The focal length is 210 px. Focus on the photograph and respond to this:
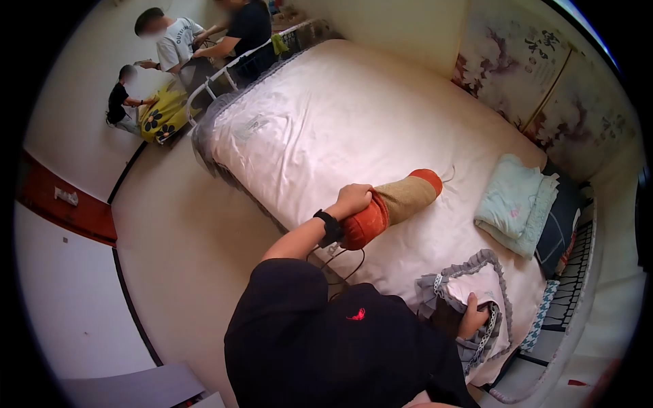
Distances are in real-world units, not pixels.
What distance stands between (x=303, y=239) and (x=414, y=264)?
1.668ft

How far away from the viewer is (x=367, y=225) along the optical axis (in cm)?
51.7

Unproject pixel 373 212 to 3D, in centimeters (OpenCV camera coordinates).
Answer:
(10.3, -1.7, 53.1)

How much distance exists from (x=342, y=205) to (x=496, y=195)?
0.738m

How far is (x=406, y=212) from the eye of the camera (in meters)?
0.597

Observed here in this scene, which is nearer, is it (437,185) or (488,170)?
(437,185)

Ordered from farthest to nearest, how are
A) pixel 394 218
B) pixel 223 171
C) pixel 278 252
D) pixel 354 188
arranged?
1. pixel 223 171
2. pixel 394 218
3. pixel 354 188
4. pixel 278 252

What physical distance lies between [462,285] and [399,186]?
335 millimetres

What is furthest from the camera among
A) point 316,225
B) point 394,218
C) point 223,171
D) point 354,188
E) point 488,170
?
point 223,171

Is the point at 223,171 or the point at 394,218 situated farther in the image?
the point at 223,171

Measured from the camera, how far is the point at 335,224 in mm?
533

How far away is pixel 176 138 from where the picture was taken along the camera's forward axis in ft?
6.623

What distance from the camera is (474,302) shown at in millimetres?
340

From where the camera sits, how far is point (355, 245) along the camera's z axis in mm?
529

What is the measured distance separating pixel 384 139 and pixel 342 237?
66.8 centimetres

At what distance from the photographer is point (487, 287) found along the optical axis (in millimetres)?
581

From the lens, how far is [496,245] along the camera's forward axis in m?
0.720

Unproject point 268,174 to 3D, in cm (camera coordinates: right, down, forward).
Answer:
(-31.2, -21.5, 95.5)

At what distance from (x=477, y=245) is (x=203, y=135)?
5.293 ft

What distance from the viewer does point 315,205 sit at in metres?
0.886

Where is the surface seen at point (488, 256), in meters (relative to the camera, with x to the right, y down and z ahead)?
(0.658, 0.161, 0.699)

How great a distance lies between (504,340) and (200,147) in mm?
1887

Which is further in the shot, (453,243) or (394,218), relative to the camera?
(453,243)
